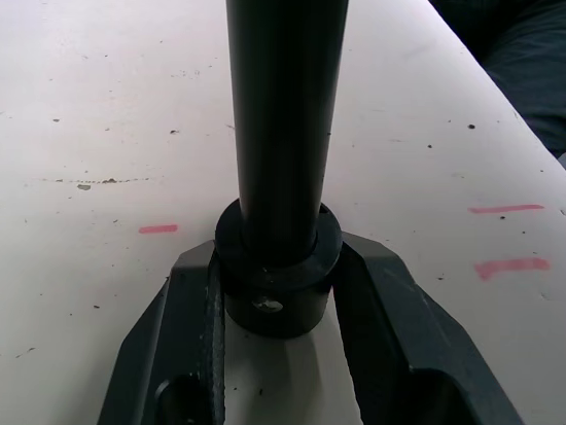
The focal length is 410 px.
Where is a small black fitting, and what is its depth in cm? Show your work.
Location: (279, 303)
Edge pixels: (221, 266), (329, 273)
Span in the image = sqrt((329 - 221)^2 + (273 - 266)^2) = 108 px
Physical span ≈ 2.1 cm
Distance = focal length * physical span / span in the image = 410 * 2.1 / 108 = 8.0 cm
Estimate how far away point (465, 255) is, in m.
0.116
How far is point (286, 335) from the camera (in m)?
0.097
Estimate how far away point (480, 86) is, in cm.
17.0
